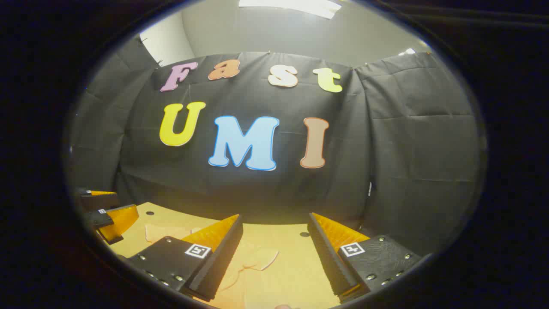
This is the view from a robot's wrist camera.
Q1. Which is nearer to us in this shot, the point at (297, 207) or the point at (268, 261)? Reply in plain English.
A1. The nearer to the camera, of the point at (297, 207) and the point at (268, 261), is the point at (268, 261).

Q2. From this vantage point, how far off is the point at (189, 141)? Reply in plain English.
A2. Judging by eye, the point at (189, 141) is 25.3 inches from the camera.

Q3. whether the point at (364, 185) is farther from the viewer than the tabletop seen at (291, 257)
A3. Yes.

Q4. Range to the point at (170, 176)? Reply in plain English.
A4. In this image, the depth of the point at (170, 176) is roughly 23.8 inches.

